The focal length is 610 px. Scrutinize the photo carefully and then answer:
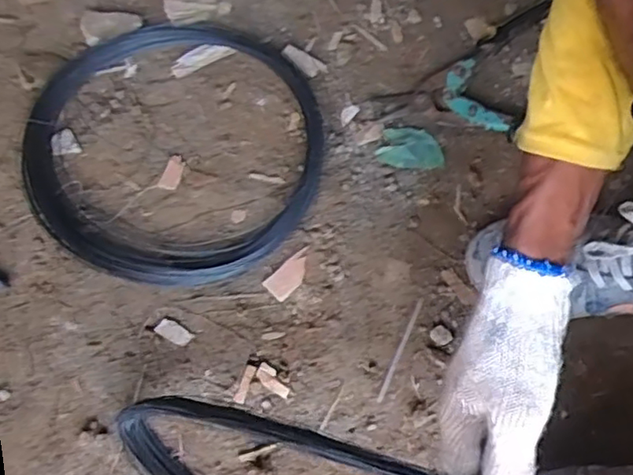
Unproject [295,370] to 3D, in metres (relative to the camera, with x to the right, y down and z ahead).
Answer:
(-0.019, 0.119, 0.544)

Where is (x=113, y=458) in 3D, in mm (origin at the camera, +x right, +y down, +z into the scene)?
(-169, 185, 506)

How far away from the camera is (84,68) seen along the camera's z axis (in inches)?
26.95

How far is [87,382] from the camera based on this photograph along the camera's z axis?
0.531 m

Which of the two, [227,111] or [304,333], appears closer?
[304,333]

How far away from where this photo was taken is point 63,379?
1.748ft

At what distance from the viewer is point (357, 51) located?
70.1cm

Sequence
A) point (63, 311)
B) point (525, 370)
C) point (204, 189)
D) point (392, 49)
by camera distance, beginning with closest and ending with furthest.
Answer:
point (525, 370), point (63, 311), point (204, 189), point (392, 49)

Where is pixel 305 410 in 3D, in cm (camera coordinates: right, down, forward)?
(-0.9, 15.1, 52.9)

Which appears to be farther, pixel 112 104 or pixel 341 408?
pixel 112 104

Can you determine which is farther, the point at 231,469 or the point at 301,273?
the point at 301,273

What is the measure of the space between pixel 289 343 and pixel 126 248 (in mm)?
181

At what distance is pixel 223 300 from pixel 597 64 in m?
0.372

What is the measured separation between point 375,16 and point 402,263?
0.315 metres

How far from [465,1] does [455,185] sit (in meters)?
0.255

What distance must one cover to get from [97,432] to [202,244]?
190 millimetres

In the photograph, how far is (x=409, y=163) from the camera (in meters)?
0.639

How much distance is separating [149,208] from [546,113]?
0.399 m

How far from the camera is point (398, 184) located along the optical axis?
2.065ft

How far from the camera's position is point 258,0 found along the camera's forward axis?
73.3 centimetres

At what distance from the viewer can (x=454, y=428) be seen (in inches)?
15.44

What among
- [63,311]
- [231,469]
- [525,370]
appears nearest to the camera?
[525,370]

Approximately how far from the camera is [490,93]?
670 mm
